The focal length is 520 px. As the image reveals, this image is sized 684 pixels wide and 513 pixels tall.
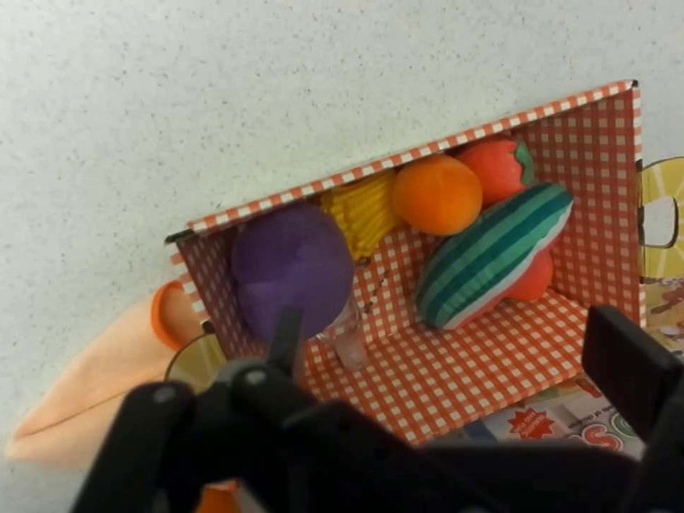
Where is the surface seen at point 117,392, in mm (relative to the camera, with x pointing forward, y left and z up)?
(344, 148, -90)

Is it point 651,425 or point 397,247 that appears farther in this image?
point 397,247

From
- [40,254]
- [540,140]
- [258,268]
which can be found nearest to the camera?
[258,268]

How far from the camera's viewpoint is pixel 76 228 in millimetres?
318

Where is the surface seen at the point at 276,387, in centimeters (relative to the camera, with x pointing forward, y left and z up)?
(11.2, 1.4, -2.8)

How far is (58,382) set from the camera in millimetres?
348

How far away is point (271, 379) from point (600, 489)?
0.216 ft

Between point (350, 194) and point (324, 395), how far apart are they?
0.143 meters

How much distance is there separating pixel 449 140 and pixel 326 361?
19.8 cm

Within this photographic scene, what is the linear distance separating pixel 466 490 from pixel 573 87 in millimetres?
383

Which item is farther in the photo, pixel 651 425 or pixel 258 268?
pixel 258 268

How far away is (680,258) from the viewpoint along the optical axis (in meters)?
0.333

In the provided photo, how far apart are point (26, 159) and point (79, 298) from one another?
0.298ft

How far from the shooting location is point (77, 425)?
1.134 feet

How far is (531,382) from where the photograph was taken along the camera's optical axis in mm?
341

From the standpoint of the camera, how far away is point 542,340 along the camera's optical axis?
1.190 feet

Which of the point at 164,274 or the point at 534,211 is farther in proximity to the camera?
the point at 164,274

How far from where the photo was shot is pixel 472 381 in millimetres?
349

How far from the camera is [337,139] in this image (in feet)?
1.119

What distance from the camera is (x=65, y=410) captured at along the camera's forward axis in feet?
1.140

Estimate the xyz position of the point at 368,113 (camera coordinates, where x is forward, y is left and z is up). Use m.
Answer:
(0.343, -0.017, 0.094)

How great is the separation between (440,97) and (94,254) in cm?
24.9

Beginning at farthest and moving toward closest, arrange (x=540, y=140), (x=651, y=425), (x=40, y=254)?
(x=540, y=140)
(x=40, y=254)
(x=651, y=425)
